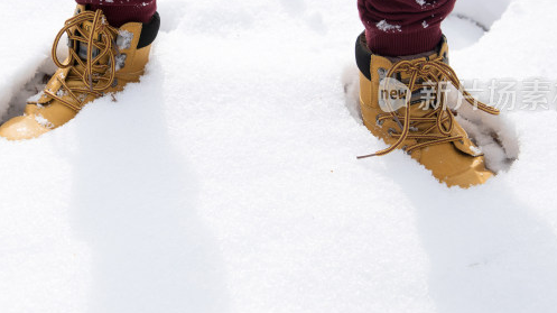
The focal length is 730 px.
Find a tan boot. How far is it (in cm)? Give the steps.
Position in the image: (85, 71)
Edge pixels: (10, 139), (157, 15)
Size in the image = √((157 - 10)² + (139 - 15)²) = 192 px
Actual size ≈ 25.0 cm
Depth = focal length · actual size / size in the image = 730 · 25.0 / 192 = 95.1 cm
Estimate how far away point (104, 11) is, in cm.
94.3
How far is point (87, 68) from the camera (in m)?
0.94
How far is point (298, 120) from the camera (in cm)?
91.8
